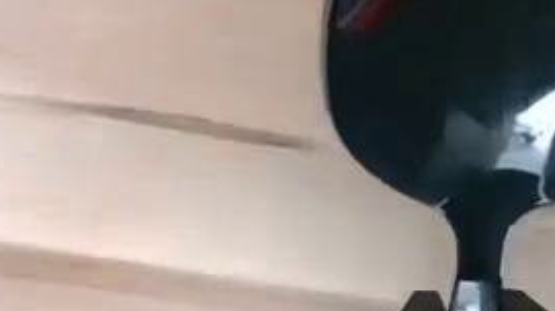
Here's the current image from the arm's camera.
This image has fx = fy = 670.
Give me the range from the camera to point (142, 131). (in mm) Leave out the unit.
141
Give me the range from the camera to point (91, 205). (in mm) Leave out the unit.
155
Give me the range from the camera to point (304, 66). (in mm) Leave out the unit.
126
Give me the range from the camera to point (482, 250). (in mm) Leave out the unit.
92
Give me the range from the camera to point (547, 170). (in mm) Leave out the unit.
88
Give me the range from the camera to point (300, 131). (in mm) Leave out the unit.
134
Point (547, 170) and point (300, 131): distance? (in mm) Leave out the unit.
57
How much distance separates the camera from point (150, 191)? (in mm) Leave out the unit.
149
